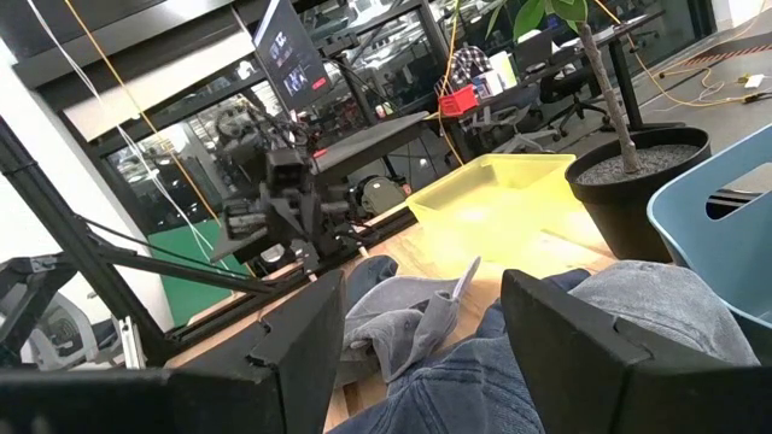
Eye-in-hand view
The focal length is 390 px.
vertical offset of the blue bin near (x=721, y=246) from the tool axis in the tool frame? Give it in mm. Down by 54 millimetres.
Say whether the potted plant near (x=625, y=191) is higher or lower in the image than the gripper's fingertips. Higher.
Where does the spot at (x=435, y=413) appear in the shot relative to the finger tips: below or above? Below.
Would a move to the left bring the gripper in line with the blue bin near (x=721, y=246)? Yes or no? No.
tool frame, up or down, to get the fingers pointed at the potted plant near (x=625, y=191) Down.
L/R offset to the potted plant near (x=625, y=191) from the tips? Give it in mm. Right by 186 millimetres.
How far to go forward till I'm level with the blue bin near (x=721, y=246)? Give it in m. About 0.143 metres.
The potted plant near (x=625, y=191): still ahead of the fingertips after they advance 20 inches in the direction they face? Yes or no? No.
